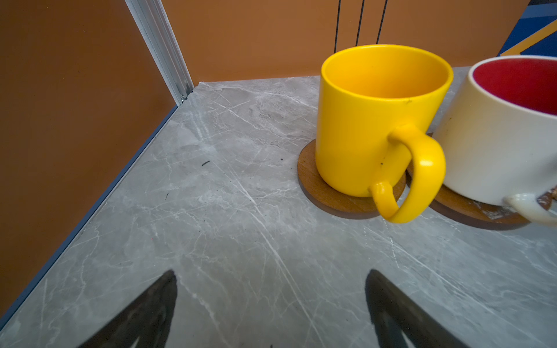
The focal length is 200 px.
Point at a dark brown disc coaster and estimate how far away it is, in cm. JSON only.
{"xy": [349, 207], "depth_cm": 18.1}
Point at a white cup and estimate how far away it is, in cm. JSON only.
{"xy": [496, 132], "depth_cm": 13.1}
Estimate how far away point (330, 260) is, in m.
0.164
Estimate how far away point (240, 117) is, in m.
0.323
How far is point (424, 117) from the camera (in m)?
0.119
